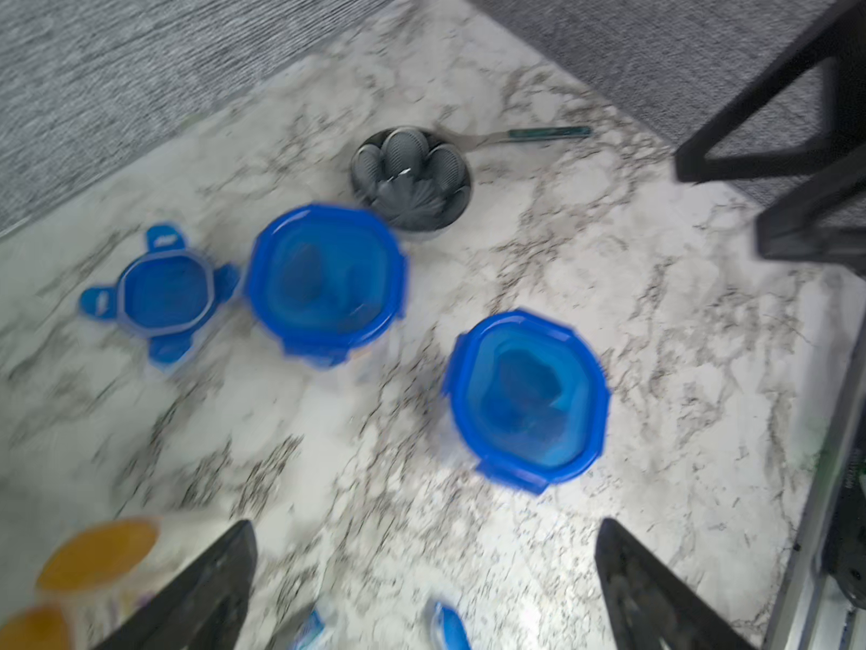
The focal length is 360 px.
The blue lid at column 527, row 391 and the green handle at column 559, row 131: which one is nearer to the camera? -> blue lid
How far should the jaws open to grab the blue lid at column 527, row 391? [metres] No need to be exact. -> 0.08
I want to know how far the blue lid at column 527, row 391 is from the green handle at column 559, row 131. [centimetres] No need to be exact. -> 38
